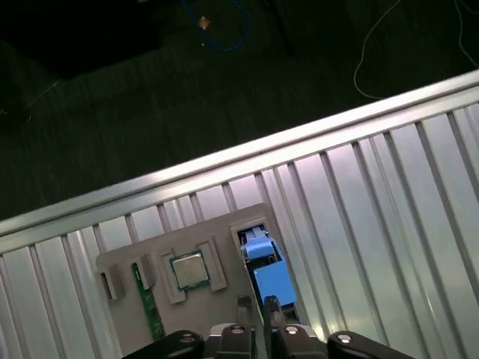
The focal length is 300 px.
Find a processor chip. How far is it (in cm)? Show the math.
Location: (187, 271)
Edge pixels: (185, 255), (195, 286)
Span in the image = √((195 − 185)² + (286 − 255)²) = 33 px
Actual span ≈ 3.6 cm
Depth = focal length × actual span / span in the image = 300 × 3.6 / 33 = 32.7 cm
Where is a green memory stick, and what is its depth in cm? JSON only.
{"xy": [150, 318], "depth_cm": 30.7}
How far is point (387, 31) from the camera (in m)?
1.190
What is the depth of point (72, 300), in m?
0.336
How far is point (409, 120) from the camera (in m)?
0.344
